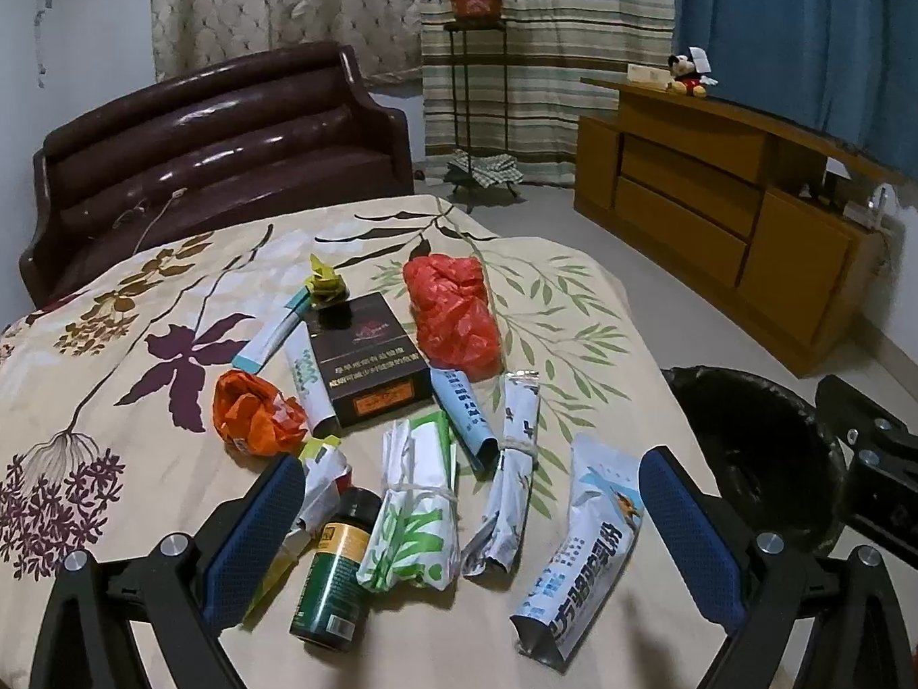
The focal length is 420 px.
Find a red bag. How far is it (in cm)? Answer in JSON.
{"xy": [453, 313], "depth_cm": 23.9}
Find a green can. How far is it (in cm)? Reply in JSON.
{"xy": [334, 570], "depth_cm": 13.1}
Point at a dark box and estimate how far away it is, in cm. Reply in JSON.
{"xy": [369, 364], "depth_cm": 21.9}
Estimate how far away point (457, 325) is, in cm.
23.9
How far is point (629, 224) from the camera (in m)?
1.614
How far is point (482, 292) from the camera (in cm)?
25.7
